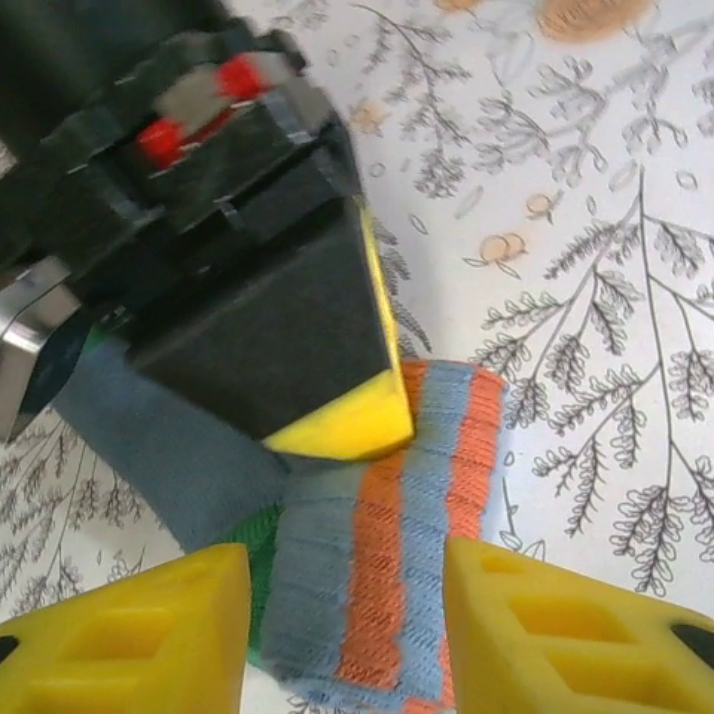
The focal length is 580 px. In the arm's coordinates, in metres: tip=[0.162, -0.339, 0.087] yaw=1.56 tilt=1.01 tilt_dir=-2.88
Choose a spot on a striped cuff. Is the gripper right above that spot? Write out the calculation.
Striped cuff: pixel (423, 536)
Spot straight below the gripper: (408, 592)
Gap right in the picture: about 0.004 m
Gap up in the picture: about 0.012 m
Picture right, in the arm's axes = (cos(yaw), sin(yaw)) = (cos(1.56), sin(1.56)) = (0.011, 1.000)
Picture up, in the arm's axes = (-sin(yaw), cos(yaw)) = (-1.000, 0.011)
Move = gap right * picture right + gap up * picture up = 0.004 * (0.011, 1.000) + 0.012 * (-1.000, 0.011) = (-0.012, 0.004) m
New position = tip + move = (0.162, -0.339) + (-0.012, 0.004) = (0.150, -0.335) m
Length of the move = sqrt((-0.012)^2 + 0.004^2) = 0.013 m
Lined up (within 0.02 m)? 0.013 < 0.02, so yes
